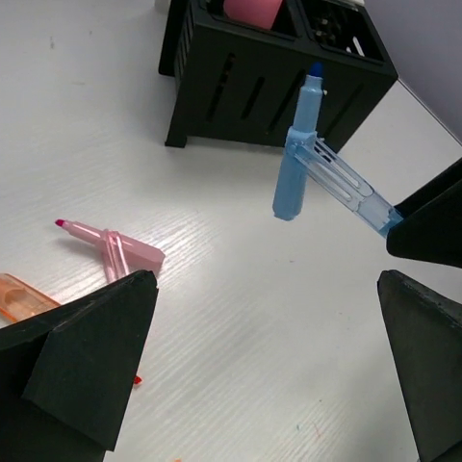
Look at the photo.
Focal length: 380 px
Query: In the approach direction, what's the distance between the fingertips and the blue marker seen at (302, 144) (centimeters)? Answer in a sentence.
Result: Along the gripper's pointing direction, the blue marker seen at (302, 144) lies ahead of the fingertips by 6.9 cm.
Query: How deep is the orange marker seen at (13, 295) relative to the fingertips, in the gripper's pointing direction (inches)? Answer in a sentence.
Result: Ignoring sideways offset, the orange marker seen at (13, 295) is ahead of the fingertips along the gripper's axis by 1.6 in.
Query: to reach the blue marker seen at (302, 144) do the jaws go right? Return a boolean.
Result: True
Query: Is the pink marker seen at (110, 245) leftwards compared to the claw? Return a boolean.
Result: True
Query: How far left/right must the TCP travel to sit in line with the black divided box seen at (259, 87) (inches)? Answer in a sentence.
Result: Laterally, the black divided box seen at (259, 87) lies away from the gripper tips by 0.5 in left.
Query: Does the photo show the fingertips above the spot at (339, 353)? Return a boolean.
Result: True.
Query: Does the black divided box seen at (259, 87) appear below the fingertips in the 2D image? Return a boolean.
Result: False.
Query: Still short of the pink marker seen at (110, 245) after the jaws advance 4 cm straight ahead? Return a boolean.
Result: True
